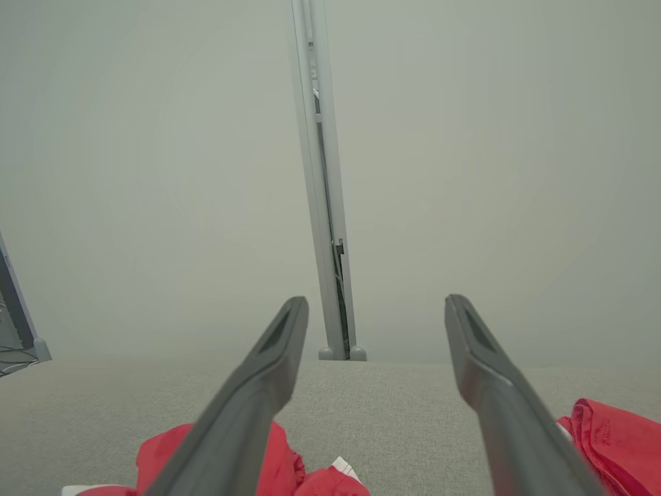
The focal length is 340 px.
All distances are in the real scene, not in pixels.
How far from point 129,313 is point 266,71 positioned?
0.69 metres

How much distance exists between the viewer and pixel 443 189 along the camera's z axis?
631mm

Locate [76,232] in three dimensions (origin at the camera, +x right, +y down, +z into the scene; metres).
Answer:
(-0.635, -0.037, 0.929)

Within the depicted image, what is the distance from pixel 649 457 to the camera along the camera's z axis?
0.20m

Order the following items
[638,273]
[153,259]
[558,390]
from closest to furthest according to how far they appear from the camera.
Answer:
[558,390]
[638,273]
[153,259]

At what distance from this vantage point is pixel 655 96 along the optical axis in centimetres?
48.7

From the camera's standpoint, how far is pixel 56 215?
36.90 inches

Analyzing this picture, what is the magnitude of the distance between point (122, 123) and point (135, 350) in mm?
570

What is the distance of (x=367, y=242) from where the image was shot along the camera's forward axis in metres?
0.70

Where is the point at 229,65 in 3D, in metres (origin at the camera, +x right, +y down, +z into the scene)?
(-0.192, -0.350, 0.708)

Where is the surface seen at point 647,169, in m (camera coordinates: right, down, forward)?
(0.524, -0.134, 0.506)

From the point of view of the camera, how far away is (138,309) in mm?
924

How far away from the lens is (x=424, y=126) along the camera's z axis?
622 millimetres

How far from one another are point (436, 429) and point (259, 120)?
63.6 centimetres

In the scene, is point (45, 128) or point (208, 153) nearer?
point (208, 153)

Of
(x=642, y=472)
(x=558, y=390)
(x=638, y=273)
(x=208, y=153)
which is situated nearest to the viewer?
(x=642, y=472)

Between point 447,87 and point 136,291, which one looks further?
point 136,291

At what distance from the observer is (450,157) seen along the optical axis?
2.021 feet

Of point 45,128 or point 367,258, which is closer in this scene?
point 367,258

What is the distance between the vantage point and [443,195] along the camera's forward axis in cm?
63.2

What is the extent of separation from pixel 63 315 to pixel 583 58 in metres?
1.36

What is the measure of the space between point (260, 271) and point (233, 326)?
0.547 feet

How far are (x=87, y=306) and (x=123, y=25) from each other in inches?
27.26
